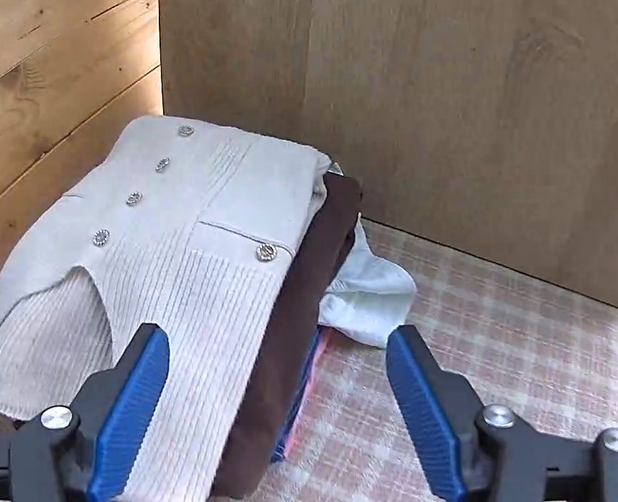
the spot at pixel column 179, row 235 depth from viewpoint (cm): 25.3
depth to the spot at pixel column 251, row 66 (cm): 37.4
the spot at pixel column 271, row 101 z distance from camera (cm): 39.0
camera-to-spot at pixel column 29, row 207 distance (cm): 35.2
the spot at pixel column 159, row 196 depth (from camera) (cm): 27.1
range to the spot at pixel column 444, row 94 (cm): 32.2
